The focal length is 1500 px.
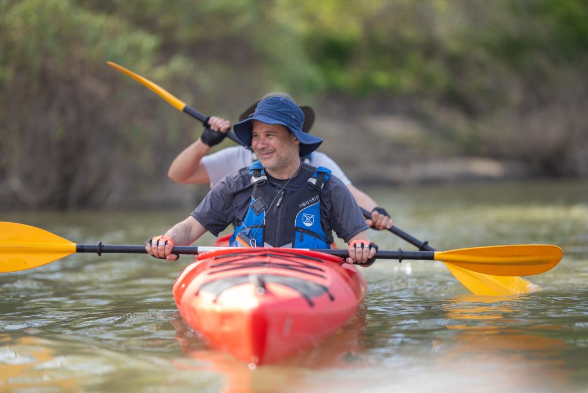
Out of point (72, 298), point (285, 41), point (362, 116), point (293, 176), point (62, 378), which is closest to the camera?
point (62, 378)

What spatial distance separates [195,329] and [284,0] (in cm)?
2134

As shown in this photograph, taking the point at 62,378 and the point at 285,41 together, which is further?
the point at 285,41

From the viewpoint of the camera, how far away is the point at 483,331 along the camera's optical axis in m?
7.50

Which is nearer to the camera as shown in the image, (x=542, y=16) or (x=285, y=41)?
(x=285, y=41)

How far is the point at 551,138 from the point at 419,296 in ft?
85.8

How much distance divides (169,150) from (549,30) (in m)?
22.5

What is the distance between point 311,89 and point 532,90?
1461 cm

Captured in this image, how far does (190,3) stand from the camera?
2411 centimetres

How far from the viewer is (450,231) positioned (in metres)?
16.9

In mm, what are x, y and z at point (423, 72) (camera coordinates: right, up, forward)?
(3705, 3538, 42998)

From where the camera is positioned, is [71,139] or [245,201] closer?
[245,201]

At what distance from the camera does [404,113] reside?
136 ft

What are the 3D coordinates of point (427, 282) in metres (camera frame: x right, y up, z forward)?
(0.97, -0.62, 10.88)

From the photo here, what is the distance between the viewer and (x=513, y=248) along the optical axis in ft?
28.2

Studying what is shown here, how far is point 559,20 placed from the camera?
43.7 m

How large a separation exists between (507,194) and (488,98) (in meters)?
14.5

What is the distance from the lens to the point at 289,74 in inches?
1072

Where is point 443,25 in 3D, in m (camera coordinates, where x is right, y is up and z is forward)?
(4.40, 5.00, 44.15)

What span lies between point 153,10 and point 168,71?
6.83ft

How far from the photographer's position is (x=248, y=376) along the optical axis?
19.6ft

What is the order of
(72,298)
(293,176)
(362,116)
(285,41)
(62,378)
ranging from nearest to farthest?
(62,378) < (293,176) < (72,298) < (285,41) < (362,116)

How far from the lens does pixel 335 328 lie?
22.8 feet
